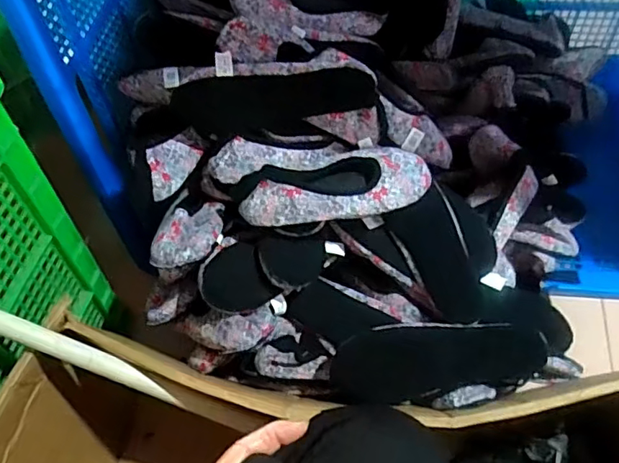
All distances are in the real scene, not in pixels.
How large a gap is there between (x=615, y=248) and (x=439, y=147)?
42.9 cm

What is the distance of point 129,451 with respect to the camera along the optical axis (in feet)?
2.712

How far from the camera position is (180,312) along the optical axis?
2.562 ft

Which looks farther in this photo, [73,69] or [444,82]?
[444,82]

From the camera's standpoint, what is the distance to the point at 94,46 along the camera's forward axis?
2.613 feet

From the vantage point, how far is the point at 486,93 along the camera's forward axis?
940 mm

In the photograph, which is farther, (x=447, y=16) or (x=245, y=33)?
(x=447, y=16)

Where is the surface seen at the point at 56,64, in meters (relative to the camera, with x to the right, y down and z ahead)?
(-0.322, -0.213, 0.702)

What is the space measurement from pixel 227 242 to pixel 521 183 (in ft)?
1.490

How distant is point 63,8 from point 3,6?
0.115 m

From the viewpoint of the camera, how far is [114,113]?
2.786 feet

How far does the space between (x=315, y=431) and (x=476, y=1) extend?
3.035 feet

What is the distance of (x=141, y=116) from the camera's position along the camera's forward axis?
2.746 ft

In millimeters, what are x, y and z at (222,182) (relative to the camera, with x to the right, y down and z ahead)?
(-116, -65, 740)

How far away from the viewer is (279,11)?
817 millimetres

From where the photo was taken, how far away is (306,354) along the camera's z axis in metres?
0.745

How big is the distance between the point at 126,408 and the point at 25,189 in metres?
0.356

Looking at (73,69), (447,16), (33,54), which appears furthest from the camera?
(447,16)

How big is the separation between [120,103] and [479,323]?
2.043ft

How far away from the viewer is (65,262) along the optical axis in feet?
2.523

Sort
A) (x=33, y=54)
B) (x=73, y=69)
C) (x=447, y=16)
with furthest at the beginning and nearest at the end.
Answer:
(x=447, y=16)
(x=73, y=69)
(x=33, y=54)

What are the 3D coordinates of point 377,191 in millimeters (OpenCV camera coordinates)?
(90, -53, 733)

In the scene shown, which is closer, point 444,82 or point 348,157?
point 348,157
